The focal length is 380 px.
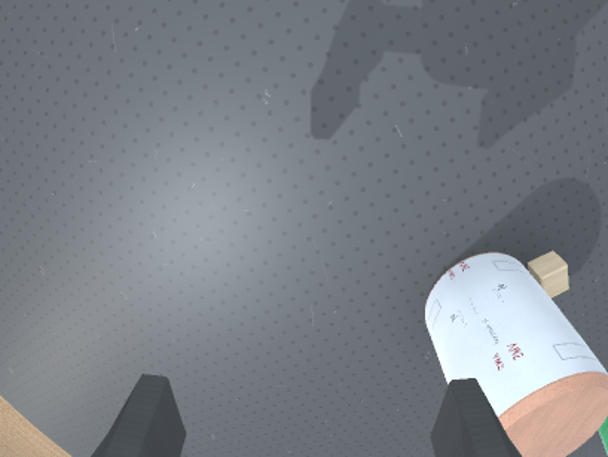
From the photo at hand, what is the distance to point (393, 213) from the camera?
0.204 metres

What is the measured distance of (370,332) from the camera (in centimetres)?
23.9

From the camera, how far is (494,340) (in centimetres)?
15.3

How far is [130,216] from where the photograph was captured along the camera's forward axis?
0.684 feet

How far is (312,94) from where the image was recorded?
0.179m

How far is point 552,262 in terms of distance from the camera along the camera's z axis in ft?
0.662

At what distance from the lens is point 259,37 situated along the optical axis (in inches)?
6.59

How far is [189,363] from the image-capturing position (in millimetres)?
257

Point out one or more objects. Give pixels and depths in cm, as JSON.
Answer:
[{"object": "block", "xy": [550, 273], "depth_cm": 19.6}, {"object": "can", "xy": [519, 356], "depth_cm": 13.7}]

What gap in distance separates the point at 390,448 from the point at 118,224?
28.7 cm

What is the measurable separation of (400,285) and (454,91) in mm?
115

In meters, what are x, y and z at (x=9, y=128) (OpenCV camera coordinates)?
(-0.183, -0.062, 0.185)

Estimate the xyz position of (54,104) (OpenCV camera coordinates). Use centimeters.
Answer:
(-14.3, -7.0, 18.0)
